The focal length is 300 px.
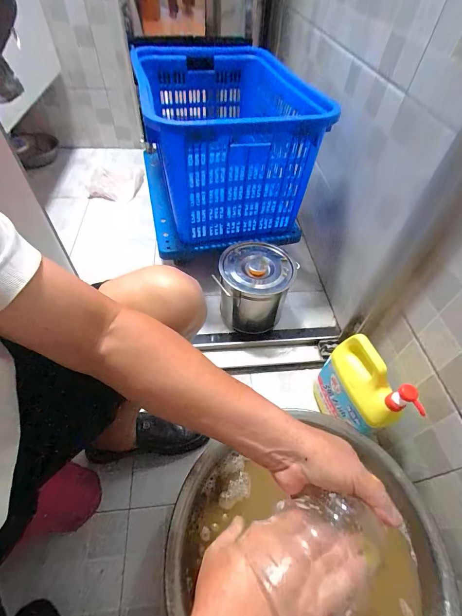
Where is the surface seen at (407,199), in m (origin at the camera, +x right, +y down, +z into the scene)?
(0.524, -0.322, 0.878)

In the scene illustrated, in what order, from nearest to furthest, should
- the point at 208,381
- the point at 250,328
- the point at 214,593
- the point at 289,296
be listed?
the point at 214,593 → the point at 208,381 → the point at 250,328 → the point at 289,296

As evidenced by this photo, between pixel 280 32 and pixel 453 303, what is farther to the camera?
pixel 280 32

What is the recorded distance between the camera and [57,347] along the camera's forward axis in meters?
0.29

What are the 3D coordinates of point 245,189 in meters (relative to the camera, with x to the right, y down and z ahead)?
(0.039, -0.326, 0.813)

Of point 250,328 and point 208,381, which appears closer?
point 208,381

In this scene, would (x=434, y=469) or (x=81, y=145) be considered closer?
(x=434, y=469)

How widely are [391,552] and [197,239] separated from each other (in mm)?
828

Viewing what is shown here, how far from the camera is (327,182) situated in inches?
40.98

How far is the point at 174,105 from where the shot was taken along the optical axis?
1057 millimetres

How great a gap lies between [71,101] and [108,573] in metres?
1.71

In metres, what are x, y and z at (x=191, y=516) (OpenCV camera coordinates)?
(-0.074, 0.388, 0.553)

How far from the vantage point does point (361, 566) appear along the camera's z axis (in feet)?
0.94

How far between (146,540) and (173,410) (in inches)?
18.77

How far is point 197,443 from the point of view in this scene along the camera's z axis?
2.287 feet

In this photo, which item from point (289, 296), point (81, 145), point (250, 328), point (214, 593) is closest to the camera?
point (214, 593)

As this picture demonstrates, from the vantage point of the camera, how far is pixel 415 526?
53.8 centimetres

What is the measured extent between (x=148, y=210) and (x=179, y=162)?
60.4 cm

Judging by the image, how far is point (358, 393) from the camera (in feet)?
1.98

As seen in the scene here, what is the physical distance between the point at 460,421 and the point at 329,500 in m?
0.35

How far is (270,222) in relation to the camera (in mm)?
932

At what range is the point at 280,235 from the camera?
94.2 cm

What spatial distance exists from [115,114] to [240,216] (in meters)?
0.95
